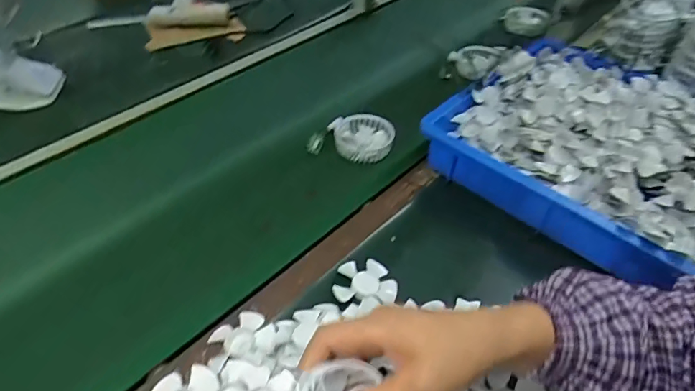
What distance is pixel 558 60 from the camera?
2.533 ft

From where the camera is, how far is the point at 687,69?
72.7 cm

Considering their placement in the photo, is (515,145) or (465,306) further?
(515,145)

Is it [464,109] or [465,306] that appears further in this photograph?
[464,109]

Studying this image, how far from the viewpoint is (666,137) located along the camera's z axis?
0.62m

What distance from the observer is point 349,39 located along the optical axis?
1.08 meters

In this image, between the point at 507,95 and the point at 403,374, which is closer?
the point at 403,374

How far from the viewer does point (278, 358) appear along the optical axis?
45.4 cm

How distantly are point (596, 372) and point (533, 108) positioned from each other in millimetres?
461

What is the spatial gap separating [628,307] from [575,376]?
6.4 cm

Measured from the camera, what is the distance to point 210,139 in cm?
84.6

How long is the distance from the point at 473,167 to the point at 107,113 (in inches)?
24.54

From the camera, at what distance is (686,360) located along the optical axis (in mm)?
335

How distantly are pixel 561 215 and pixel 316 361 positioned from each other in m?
0.38

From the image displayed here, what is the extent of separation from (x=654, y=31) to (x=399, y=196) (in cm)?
50.9

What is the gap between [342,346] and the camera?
0.30m

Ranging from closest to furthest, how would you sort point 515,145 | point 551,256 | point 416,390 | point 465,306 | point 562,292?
point 416,390, point 562,292, point 465,306, point 551,256, point 515,145

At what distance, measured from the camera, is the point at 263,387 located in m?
0.41

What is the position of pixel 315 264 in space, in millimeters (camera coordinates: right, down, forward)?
(-39, 85, 563)

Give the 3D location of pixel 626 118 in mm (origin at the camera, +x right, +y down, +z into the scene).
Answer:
(386, -107, 633)

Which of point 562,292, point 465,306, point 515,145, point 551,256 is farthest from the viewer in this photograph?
point 515,145

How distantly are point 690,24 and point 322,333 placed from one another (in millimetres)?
811

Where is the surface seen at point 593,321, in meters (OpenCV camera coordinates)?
(0.176, 0.090, 0.328)
